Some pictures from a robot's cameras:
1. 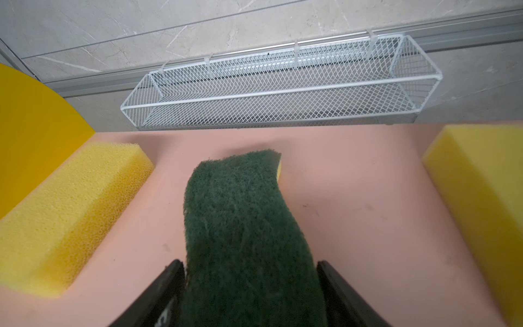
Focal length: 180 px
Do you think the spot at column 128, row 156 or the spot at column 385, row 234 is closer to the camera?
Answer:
the spot at column 385, row 234
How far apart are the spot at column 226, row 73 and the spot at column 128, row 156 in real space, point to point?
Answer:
9.3 inches
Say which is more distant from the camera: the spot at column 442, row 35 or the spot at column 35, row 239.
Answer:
the spot at column 442, row 35
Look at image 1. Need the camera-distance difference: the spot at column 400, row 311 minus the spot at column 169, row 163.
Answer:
-3.9 inches
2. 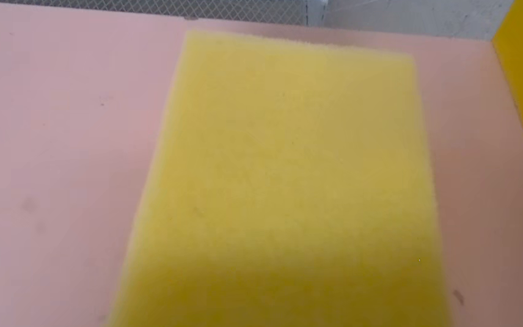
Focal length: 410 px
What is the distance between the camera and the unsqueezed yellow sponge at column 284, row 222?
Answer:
3.6 inches
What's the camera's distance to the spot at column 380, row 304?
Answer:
3.3 inches
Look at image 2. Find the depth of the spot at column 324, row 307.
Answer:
3.3 inches
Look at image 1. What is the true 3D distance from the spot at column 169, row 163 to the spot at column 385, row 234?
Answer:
7.3 inches
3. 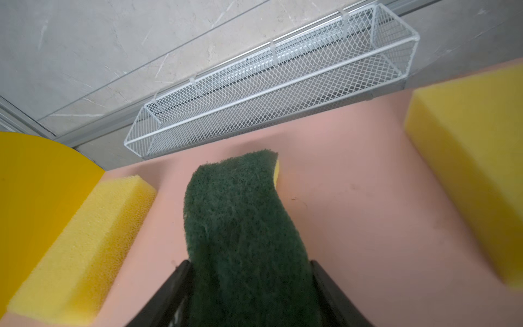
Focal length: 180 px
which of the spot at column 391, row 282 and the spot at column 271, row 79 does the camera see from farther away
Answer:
the spot at column 271, row 79
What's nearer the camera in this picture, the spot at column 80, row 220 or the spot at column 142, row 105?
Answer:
the spot at column 80, row 220
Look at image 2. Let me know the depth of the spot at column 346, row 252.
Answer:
3.5 inches
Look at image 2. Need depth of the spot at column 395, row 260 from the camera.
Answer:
3.4 inches
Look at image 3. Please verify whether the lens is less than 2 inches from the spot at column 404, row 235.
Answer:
no
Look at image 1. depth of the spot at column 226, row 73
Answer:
13.1 inches
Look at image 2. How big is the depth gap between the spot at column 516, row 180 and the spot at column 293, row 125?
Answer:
1.1 inches
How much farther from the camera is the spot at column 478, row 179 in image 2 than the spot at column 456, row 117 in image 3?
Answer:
1.5 inches
